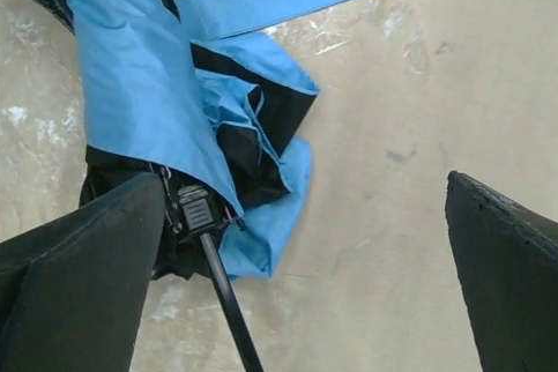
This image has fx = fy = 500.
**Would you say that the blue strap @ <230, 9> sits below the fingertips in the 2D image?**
No.

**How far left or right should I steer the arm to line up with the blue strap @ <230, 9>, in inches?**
Left 1.7 in.

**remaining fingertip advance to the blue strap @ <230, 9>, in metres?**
About 0.162 m.

